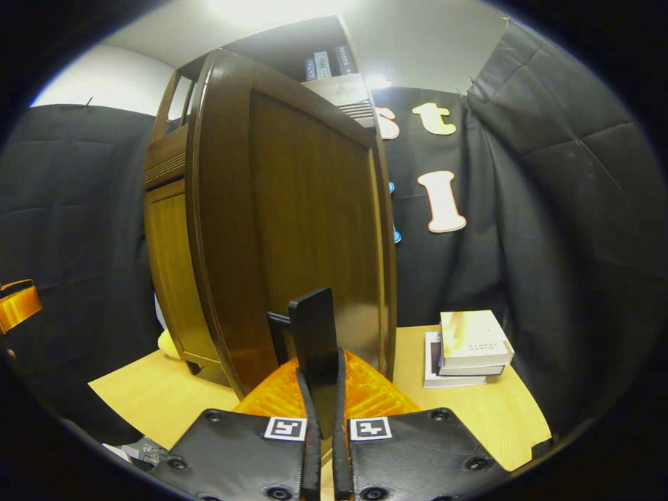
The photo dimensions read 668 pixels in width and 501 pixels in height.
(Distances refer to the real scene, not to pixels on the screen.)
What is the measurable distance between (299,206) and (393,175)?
3.033 feet

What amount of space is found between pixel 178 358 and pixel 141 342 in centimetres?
43.9

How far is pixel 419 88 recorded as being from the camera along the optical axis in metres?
1.002

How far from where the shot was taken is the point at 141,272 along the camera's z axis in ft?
2.803

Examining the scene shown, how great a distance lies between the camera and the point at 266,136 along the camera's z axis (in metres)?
0.142

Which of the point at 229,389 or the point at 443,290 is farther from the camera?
the point at 443,290

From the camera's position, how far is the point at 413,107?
0.992 m

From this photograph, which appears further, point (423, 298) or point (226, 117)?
point (423, 298)

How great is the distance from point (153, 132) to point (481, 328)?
107.7cm

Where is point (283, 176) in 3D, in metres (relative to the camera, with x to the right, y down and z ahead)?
(-0.036, -0.061, 0.160)

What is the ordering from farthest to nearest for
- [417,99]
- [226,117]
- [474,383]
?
[417,99] → [474,383] → [226,117]

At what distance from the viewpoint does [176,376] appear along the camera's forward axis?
0.501 meters

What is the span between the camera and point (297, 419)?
0.060m

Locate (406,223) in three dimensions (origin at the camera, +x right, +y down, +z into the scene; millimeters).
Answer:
(313, -135, 975)

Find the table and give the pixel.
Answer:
(478, 416)

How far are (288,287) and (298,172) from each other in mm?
101

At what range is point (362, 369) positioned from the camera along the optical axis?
107 millimetres

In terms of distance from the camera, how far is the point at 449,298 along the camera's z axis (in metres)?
0.956
